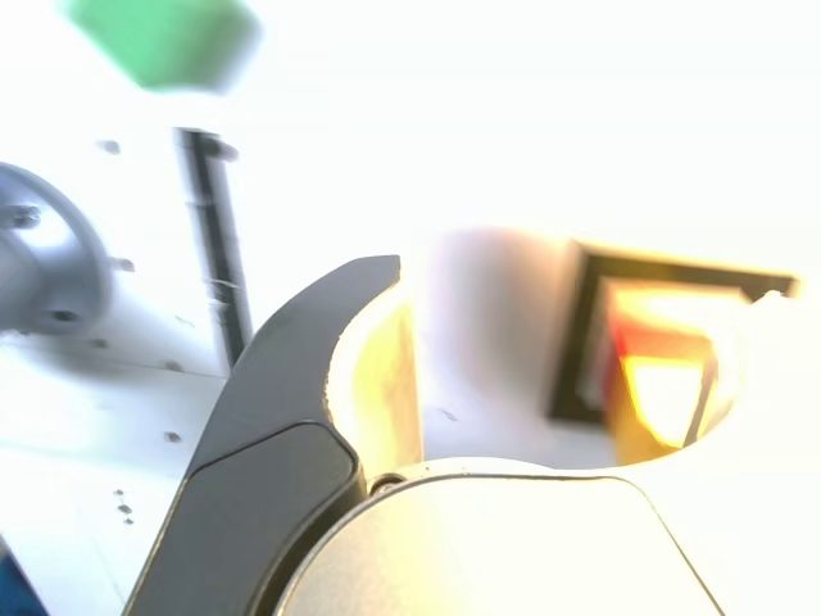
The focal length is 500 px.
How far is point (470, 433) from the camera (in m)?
0.294
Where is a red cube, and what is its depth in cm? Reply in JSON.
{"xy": [621, 343], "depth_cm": 23.5}
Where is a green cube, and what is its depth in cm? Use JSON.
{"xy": [160, 39], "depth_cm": 17.7}
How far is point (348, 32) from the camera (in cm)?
20.1
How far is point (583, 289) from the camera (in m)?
0.235
